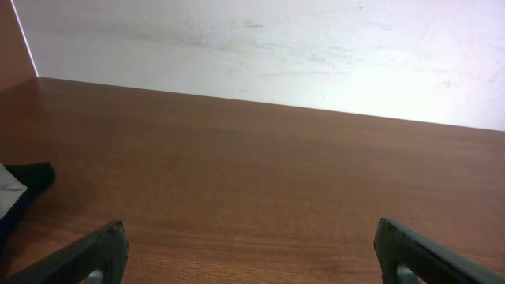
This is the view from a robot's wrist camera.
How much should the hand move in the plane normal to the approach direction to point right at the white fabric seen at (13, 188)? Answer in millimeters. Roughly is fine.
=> left 281 mm; down 107 mm
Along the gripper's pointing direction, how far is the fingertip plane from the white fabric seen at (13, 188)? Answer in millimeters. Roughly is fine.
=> 170 mm
